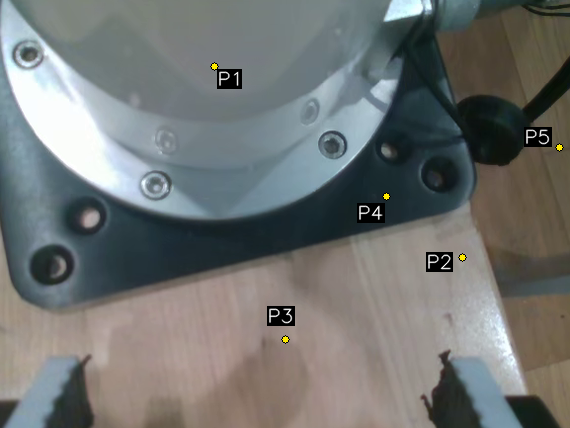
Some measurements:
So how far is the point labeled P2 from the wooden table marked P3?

0.065m

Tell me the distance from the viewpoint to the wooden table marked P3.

0.189m

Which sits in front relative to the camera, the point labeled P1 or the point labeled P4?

The point labeled P1

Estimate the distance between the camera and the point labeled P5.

1.065m

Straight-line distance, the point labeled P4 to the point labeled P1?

0.096m

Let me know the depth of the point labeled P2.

0.200m

